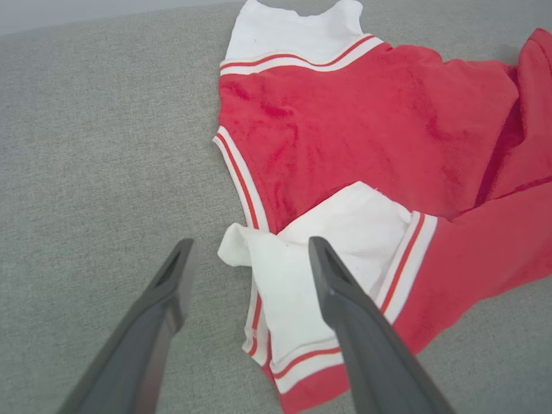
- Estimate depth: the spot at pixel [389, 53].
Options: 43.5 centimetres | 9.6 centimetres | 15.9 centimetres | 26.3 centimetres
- 26.3 centimetres
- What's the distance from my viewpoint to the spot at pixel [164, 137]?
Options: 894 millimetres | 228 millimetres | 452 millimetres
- 228 millimetres
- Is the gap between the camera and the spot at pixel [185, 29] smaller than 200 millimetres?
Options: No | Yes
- No
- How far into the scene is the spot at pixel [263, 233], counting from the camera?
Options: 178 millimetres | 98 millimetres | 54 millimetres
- 178 millimetres
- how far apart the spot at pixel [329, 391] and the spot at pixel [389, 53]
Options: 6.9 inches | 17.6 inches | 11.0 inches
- 11.0 inches
